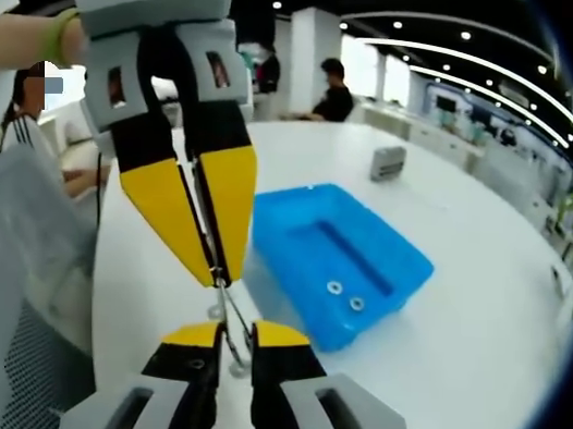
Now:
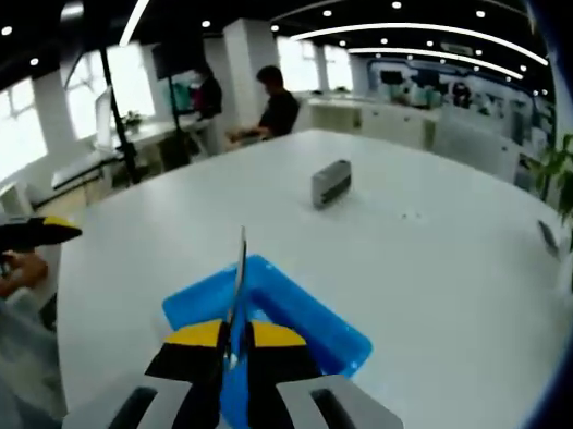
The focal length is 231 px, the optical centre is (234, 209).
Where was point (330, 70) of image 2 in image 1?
[388, 81]
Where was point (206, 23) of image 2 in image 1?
[277, 4]
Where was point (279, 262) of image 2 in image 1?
hidden
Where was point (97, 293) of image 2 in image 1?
hidden
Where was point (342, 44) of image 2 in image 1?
[405, 59]
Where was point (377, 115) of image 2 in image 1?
[425, 135]
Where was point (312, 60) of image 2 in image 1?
[373, 66]
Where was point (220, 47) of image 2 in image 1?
[287, 30]
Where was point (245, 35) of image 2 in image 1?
[314, 24]
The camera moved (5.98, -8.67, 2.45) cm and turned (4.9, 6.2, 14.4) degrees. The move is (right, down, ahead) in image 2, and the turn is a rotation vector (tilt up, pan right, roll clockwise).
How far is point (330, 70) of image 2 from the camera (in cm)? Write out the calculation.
Match in image 1: (388, 81)
Lens distortion: too large to triangulate
Depth by eye ≈ 513.6 cm
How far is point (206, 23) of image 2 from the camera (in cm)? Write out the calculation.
Match in image 1: (277, 4)
Lens distortion: too large to triangulate
Depth by eye ≈ 324.7 cm
